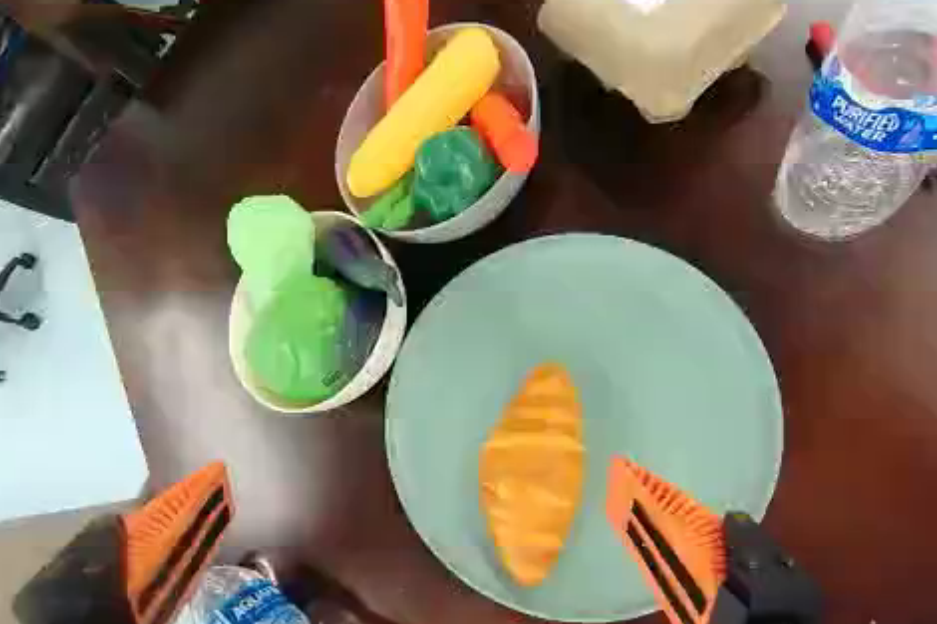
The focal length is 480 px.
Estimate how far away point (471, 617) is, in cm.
33.6
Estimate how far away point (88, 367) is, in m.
1.970
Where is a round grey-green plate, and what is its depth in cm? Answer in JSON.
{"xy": [670, 369], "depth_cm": 29.8}
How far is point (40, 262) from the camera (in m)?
2.372
